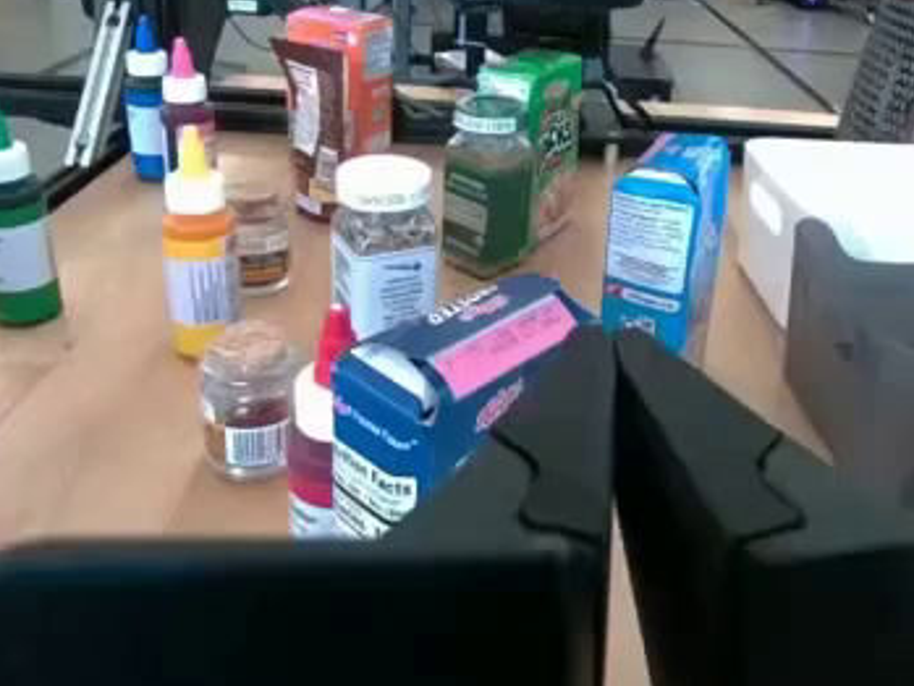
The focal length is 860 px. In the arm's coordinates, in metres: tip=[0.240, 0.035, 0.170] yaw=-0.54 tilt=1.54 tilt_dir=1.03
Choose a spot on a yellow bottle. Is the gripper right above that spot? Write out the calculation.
Yellow bottle: at (195, 239)
Going straight down, the gripper lands: below the image
Error right in the image: about -0.169 m
Error up in the image: about 0.276 m
Image right, in the arm's axes = (cos(yaw), sin(yaw)) = (cos(-0.54), sin(-0.54)) = (0.858, -0.514)
Image up, in the arm's axes = (-sin(yaw), cos(yaw)) = (0.514, 0.858)
Move = error right * image right + error up * image up = -0.169 * (0.858, -0.514) + 0.276 * (0.514, 0.858) = (-0.003, 0.324) m
New position = tip + move = (0.240, 0.035) + (-0.003, 0.324) = (0.237, 0.359) m
Length of the move = sqrt((-0.003)^2 + 0.324^2) = 0.324 m
Lined up (within 0.02 m)? 0.324 >= 0.02, so no
